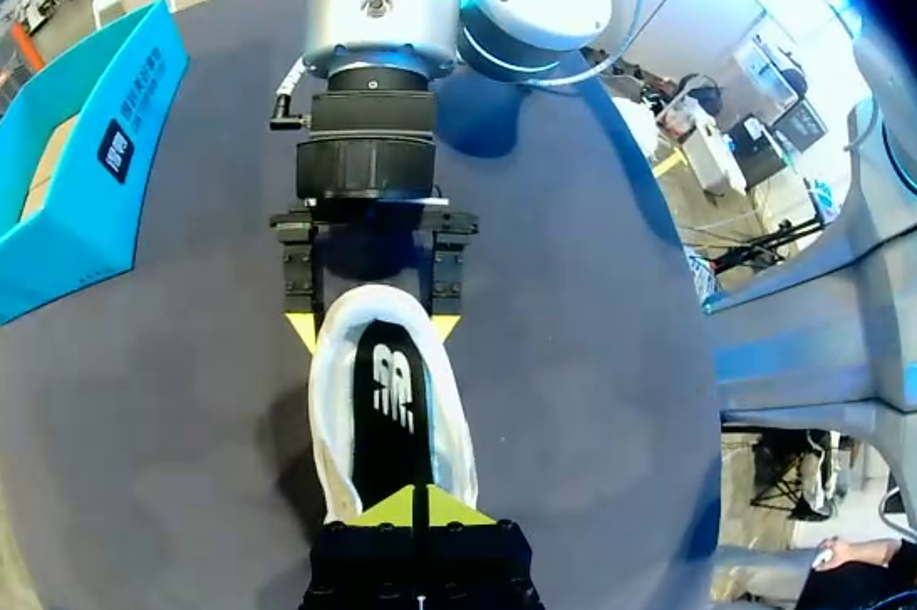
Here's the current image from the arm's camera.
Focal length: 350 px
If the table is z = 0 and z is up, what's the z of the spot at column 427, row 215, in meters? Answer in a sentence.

Its height is 0.098 m.

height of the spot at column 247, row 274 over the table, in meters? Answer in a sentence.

It's 0.000 m up.

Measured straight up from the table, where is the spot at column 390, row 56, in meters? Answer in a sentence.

Its height is 0.166 m.

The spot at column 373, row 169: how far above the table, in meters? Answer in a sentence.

It's 0.154 m up.

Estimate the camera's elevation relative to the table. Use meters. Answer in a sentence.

It's 0.284 m up.

